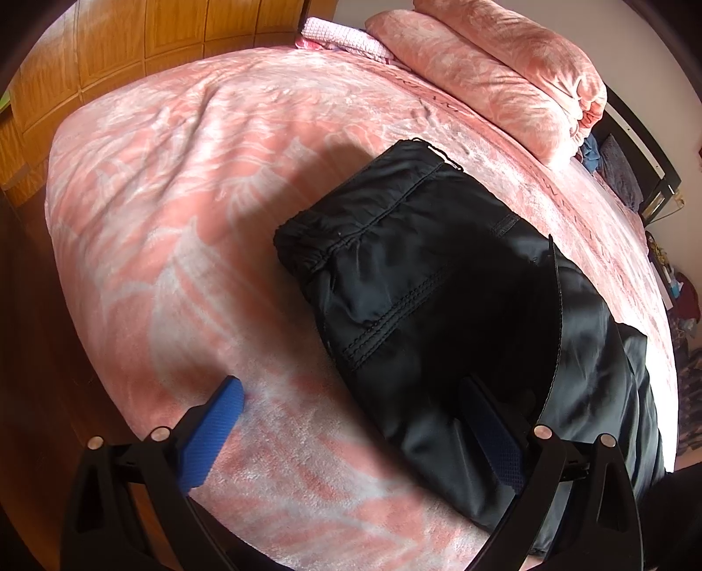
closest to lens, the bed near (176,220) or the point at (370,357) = the point at (370,357)
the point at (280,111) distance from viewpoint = 23.7 cm
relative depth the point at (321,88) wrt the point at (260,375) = 18.0 cm
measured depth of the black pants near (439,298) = 12.6 cm
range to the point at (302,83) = 29.7 cm
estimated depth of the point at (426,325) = 11.8 cm
